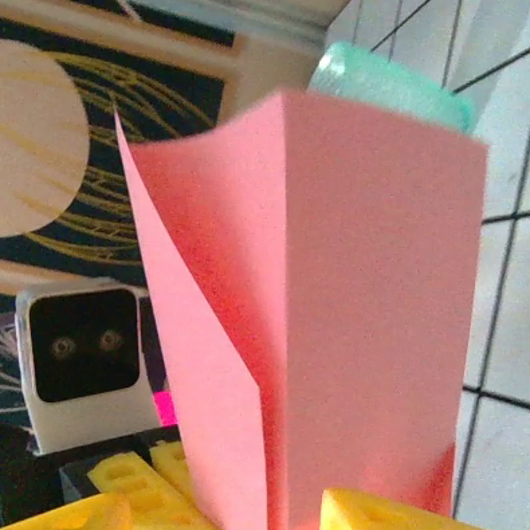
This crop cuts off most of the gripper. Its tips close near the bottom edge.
Query: Does reaching the folded paper near <346, 290> mean moving the hand left or right?
Result: Right.
Query: Distance from the jaw tips to the folded paper near <346, 290> along the approach axis (m)? No need to be exact.
Result: About 0.03 m.
